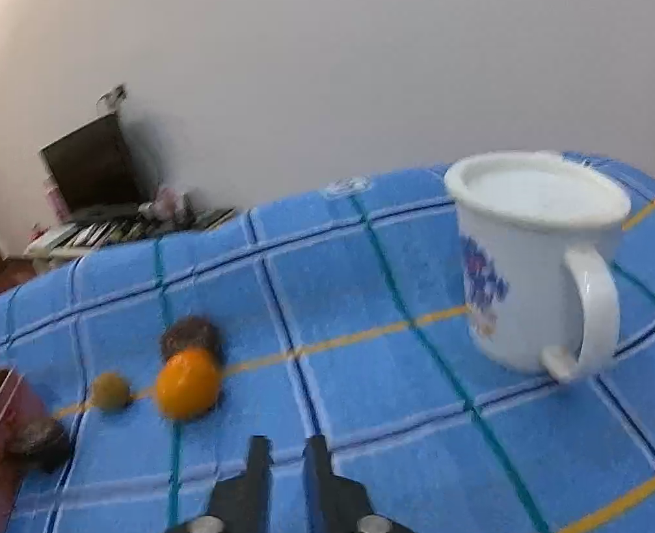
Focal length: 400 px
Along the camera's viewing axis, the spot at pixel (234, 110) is 1.331 m out.
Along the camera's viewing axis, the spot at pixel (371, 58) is 1.045 m out.
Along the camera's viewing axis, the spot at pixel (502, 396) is 0.182 m out.
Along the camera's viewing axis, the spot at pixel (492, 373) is 0.198 m out.
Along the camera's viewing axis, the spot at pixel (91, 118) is 1.660 m out.
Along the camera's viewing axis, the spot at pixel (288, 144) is 1.320 m out.
